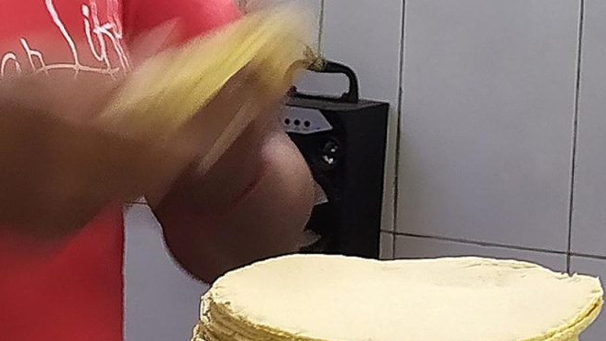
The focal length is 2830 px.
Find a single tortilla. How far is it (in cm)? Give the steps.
Pixel: (212, 71)
Edge pixels: (106, 116), (307, 27)
Size in the image = √((307 − 106)² + (116 − 27)²) = 220 px
Actual size ≈ 8.5 cm
Depth = focal length × actual size / size in the image = 2830 × 8.5 / 220 = 109.3 cm
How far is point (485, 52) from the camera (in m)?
2.246
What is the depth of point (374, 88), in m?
2.326
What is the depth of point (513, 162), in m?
2.253
